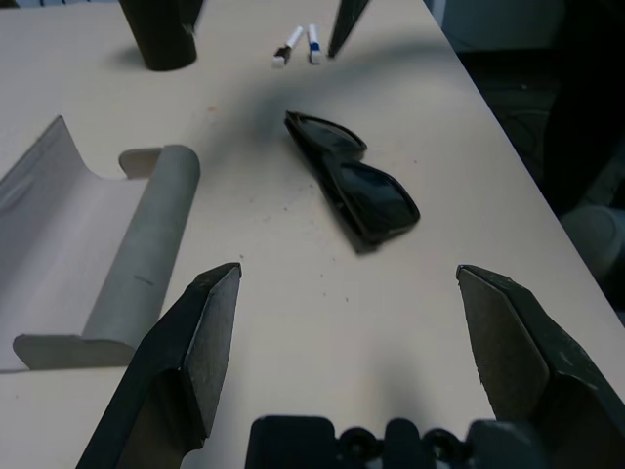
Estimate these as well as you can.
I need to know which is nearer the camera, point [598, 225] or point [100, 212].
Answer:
Point [100, 212].
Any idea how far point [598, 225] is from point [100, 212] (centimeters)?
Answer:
~42.6 cm.
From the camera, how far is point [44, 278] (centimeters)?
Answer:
~20.8 cm.
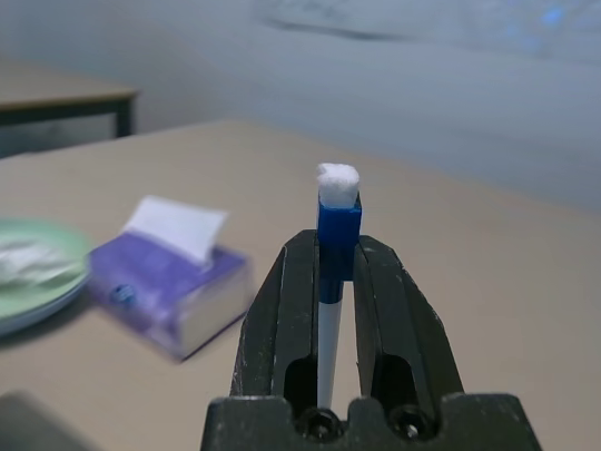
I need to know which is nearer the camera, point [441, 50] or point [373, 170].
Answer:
Point [373, 170].
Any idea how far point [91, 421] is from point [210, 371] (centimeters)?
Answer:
~9.3 cm.
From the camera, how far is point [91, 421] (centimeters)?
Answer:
~29.4 cm.
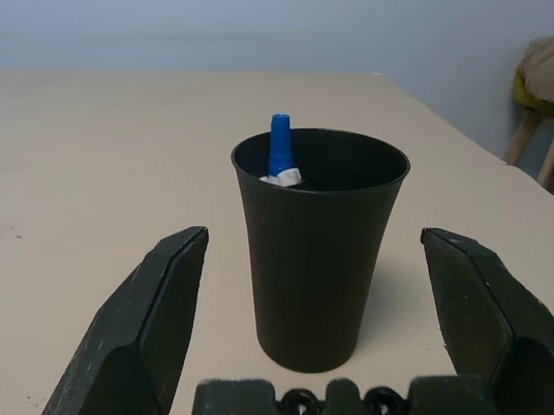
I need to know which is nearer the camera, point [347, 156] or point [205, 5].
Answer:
Point [347, 156].
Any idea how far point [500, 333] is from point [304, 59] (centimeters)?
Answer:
~137.9 cm.
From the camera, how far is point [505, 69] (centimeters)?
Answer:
~141.2 cm.
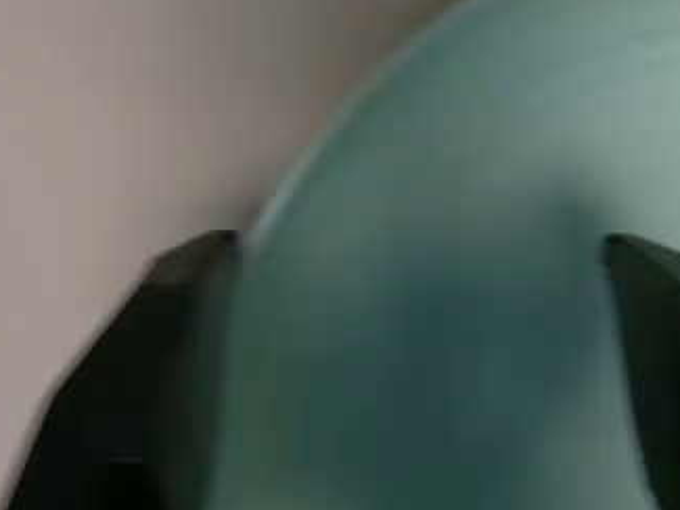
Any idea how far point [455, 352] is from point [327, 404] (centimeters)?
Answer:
~2.3 cm.
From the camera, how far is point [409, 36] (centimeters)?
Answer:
~13.9 cm.
